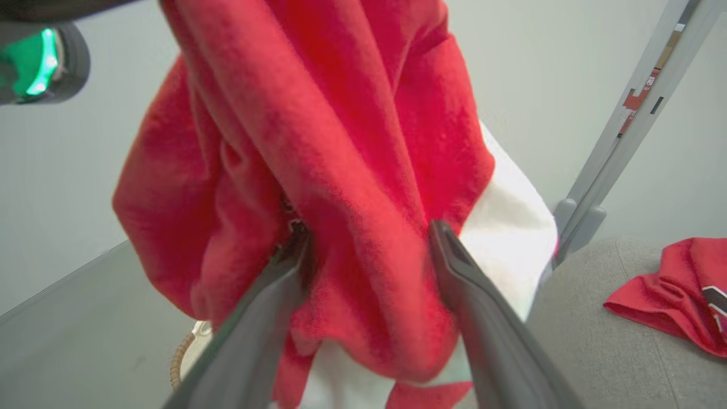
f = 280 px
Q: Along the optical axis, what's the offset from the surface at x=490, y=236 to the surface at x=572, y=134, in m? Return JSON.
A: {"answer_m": 0.496}
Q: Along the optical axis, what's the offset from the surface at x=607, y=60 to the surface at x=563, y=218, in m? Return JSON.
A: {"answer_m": 0.161}
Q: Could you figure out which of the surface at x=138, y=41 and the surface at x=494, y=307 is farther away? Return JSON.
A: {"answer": "surface at x=138, y=41"}
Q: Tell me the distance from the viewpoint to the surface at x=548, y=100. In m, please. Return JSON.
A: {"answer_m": 0.596}
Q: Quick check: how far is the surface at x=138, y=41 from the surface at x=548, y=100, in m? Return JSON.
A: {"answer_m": 0.864}
